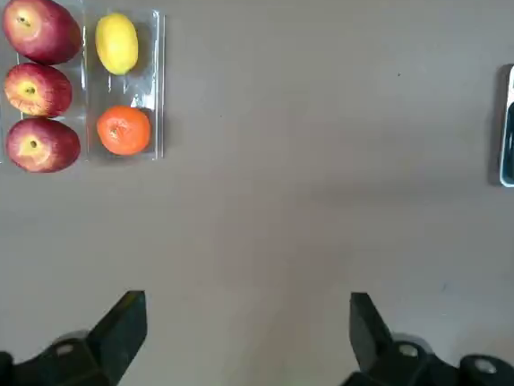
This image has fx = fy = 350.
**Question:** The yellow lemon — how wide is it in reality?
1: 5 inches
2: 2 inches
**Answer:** 2: 2 inches

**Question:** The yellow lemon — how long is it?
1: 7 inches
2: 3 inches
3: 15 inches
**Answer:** 2: 3 inches

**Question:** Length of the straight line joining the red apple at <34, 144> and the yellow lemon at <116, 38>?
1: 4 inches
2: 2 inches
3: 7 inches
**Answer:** 3: 7 inches

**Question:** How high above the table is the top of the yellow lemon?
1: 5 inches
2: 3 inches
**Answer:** 2: 3 inches

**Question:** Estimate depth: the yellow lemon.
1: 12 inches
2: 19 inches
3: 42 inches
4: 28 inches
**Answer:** 2: 19 inches

